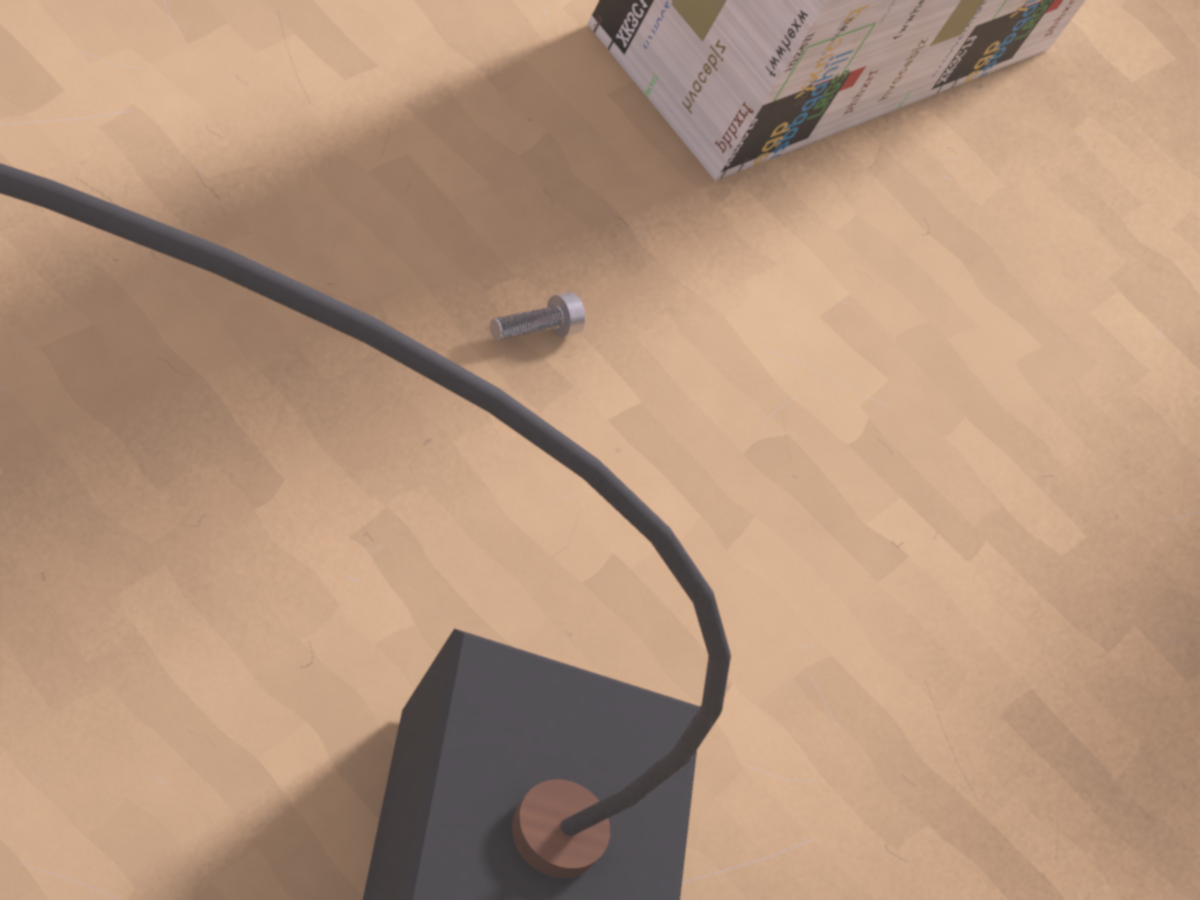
Now find how far the spot at x=604, y=689 is from the bolt seen at x=553, y=317.
=> ~13.5cm
As seen in the photo, which lies farther from the camera: the bolt seen at x=553, y=317 or the spot at x=147, y=244?
=> the bolt seen at x=553, y=317
Which is nearer to us in this shot, the spot at x=604, y=689 or the spot at x=1062, y=45?
=> the spot at x=604, y=689
How far apart are the spot at x=761, y=147 and the spot at x=1062, y=45 in real space, point to point?
=> ~15.1cm
